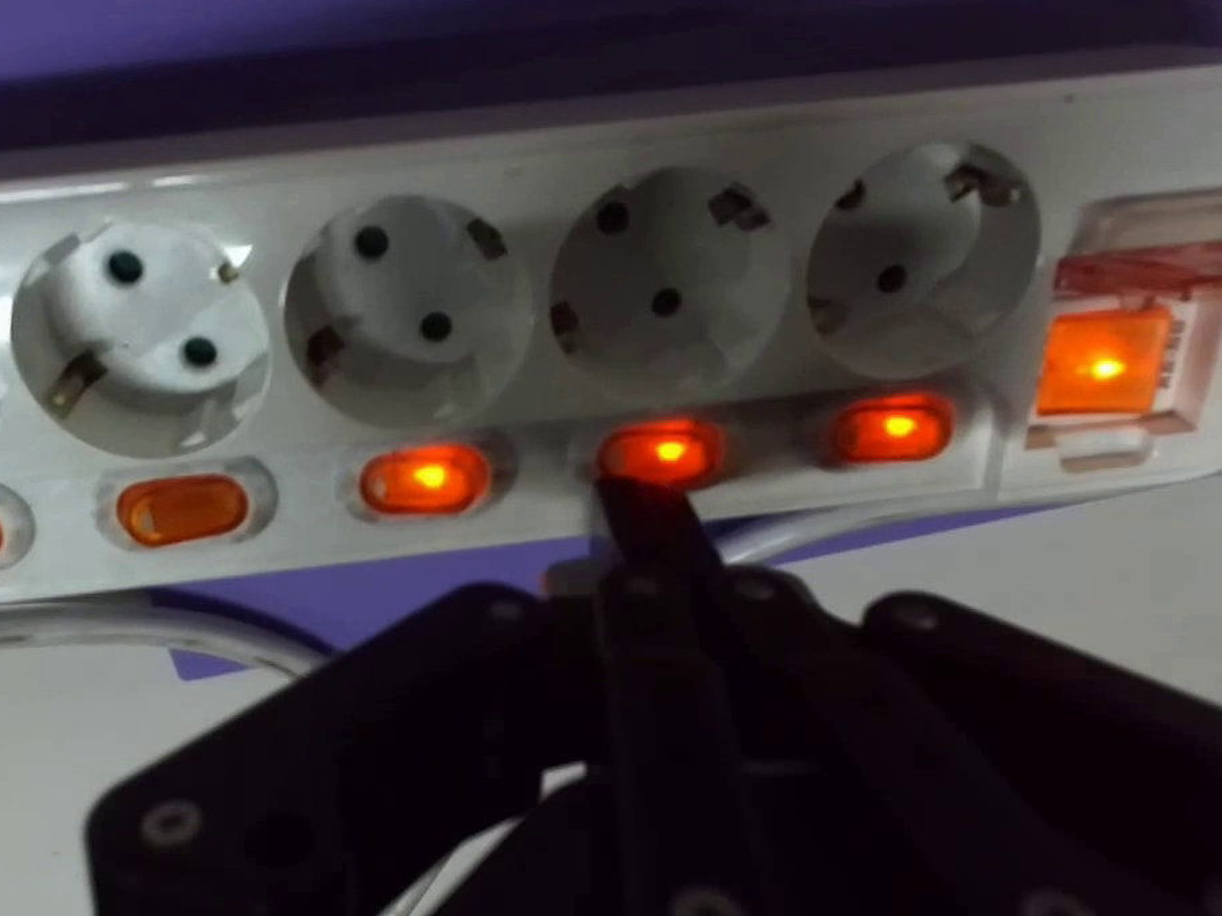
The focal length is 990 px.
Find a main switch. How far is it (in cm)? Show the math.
Pixel: (1105, 363)
Edges: (1044, 362), (1170, 359)
Size in pixels = sqrt((1170 - 1044)^2 + (362 - 359)^2) = 126 px
Physical size: about 2.2 cm
Distance from the camera = focal length * physical size / size in pixels = 990 * 2.2 / 126 = 17.3 cm
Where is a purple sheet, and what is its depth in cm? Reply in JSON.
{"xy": [543, 2], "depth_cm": 17.5}
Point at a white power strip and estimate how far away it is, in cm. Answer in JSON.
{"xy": [301, 540], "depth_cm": 17.6}
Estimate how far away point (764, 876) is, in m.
0.073
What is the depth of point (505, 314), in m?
0.167
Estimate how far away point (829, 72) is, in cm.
18.6
